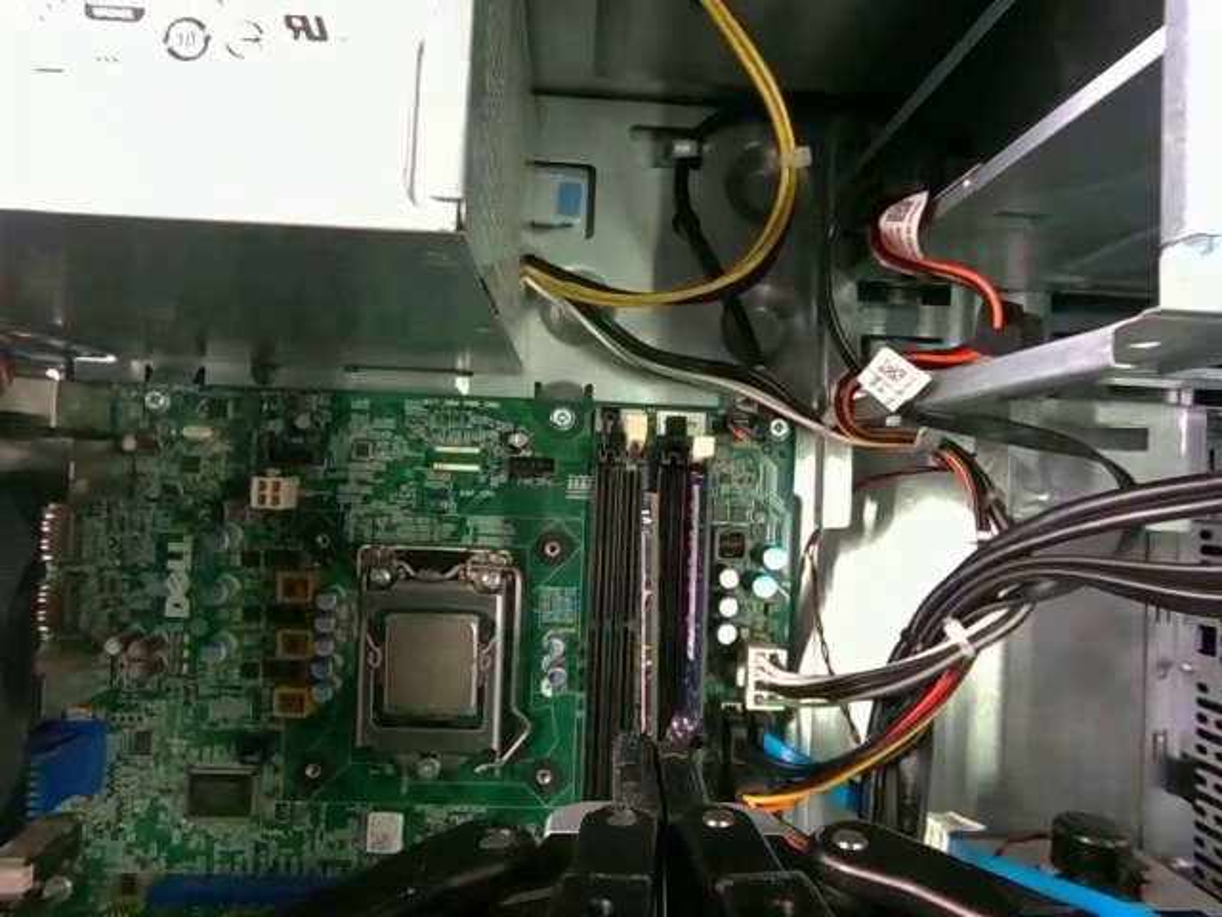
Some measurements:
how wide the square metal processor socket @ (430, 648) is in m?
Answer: Approx. 0.029 meters
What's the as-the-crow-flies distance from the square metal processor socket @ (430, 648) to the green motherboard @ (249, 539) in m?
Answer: Approx. 0.070 meters
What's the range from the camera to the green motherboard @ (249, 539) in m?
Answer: Approx. 0.246 meters
